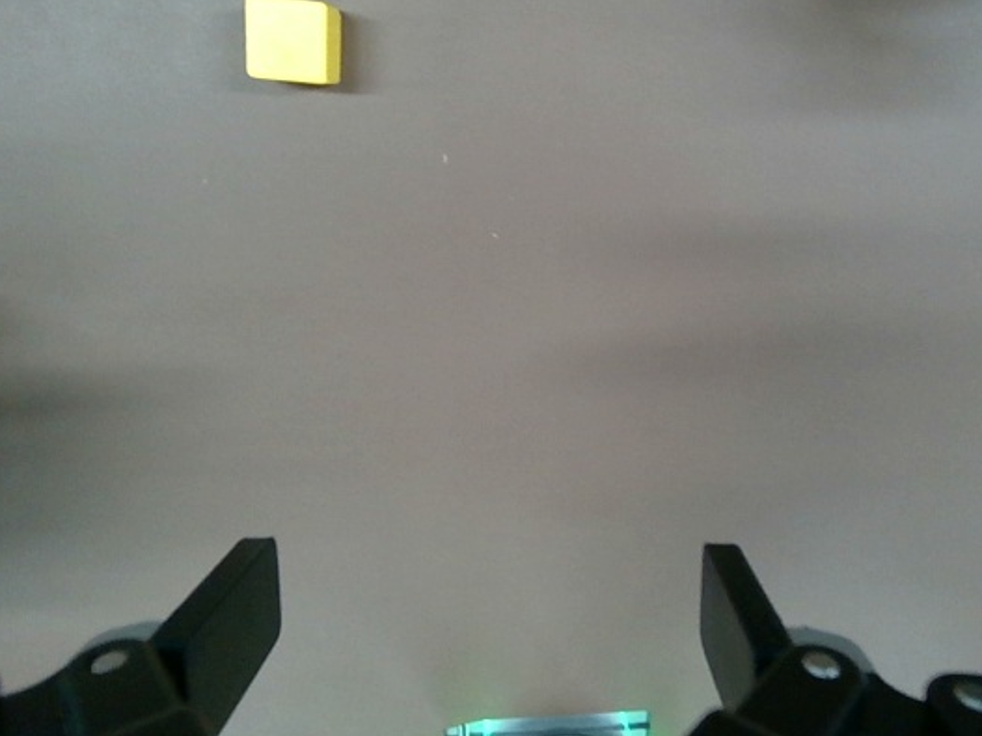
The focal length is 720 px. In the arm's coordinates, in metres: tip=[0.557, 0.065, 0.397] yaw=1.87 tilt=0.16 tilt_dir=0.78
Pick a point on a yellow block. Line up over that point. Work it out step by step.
Yellow block: pixel (293, 34)
Going straight down, the gripper lands at: (486, 246)
Offset right in the image ≈ -0.115 m
Offset up in the image ≈ 0.149 m
Image right, in the arm's axes = (cos(yaw), sin(yaw)) = (cos(1.87), sin(1.87)) = (-0.295, 0.956)
Image up, in the arm's axes = (-sin(yaw), cos(yaw)) = (-0.956, -0.295)
Move = offset right × image right + offset up × image up = -0.115 × (-0.295, 0.956) + 0.149 × (-0.956, -0.295) = (-0.109, -0.154) m
Goal = tip + move = (0.557, 0.065) + (-0.109, -0.154) = (0.448, -0.089) m
Distance to move = √((-0.109)² + (-0.154)²) = 0.189 m
Lined up before moving (within 0.02 m)? 0.189 ≥ 0.02, so no
